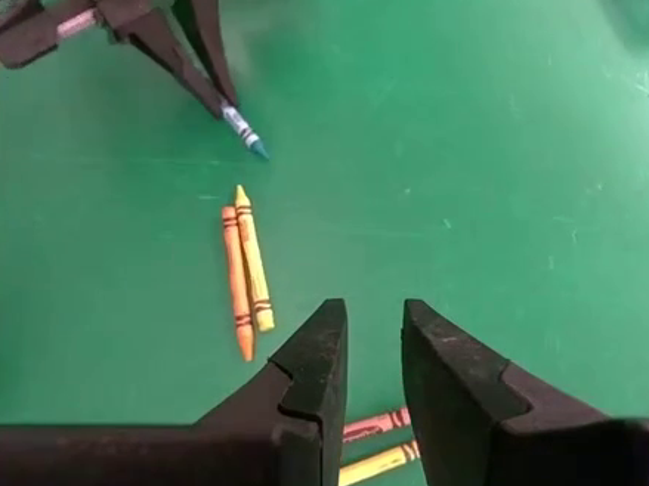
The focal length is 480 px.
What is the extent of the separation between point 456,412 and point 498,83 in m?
0.306

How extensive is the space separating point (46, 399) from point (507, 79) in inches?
13.69

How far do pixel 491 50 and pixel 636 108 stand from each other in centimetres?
10.5

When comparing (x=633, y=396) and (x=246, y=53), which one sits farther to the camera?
(x=246, y=53)

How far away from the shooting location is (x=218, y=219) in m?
0.298

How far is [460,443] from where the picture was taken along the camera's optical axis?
72 mm

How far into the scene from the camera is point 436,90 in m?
0.328

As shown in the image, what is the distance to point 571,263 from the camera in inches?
11.02

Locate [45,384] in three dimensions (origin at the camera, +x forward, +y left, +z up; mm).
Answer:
(266, 153, -78)

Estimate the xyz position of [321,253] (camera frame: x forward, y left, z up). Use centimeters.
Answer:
(28.8, 0.2, -0.6)

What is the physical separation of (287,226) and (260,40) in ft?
0.487

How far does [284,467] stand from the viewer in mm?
35

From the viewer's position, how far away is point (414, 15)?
35.3cm

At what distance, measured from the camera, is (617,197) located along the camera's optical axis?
0.294 m

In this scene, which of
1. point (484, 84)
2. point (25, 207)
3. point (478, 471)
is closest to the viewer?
point (478, 471)

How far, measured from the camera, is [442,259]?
11.18 inches

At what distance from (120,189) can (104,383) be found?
119 mm

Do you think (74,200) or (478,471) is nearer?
(478,471)

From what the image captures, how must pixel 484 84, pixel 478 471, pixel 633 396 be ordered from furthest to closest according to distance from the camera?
1. pixel 484 84
2. pixel 633 396
3. pixel 478 471

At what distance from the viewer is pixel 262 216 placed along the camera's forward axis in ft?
0.977

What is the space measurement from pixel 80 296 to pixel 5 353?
1.96 inches

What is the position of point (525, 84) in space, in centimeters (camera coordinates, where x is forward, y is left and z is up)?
(32.7, -13.9, 10.9)

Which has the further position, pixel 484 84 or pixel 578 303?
pixel 484 84
